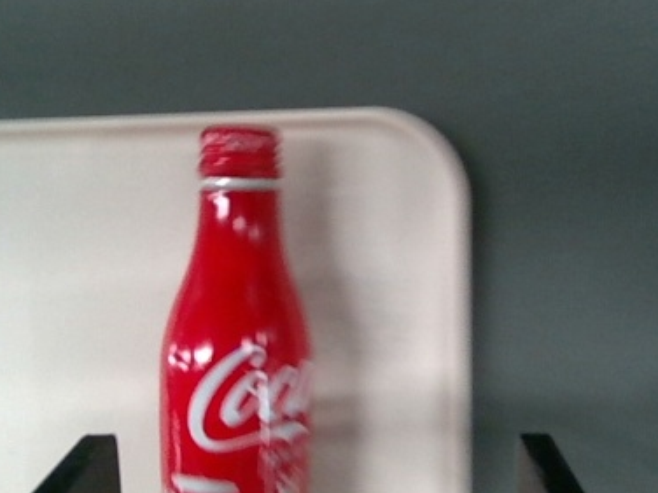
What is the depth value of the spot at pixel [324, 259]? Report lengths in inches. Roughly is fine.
Approximately 10 inches.
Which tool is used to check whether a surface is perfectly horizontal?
A spirit level.
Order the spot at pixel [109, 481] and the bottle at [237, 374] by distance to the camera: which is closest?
The nearer one is the spot at pixel [109, 481].
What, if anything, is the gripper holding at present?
Nothing; its jaws are open.
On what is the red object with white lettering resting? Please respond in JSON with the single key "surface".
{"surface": "a pale tray with a rounded corner"}
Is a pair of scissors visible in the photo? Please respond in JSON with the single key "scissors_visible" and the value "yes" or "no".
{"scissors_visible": "no"}
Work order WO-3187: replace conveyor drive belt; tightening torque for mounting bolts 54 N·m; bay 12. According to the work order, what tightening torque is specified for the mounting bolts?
The specified tightening torque for the mounting bolts is 54 N·m.
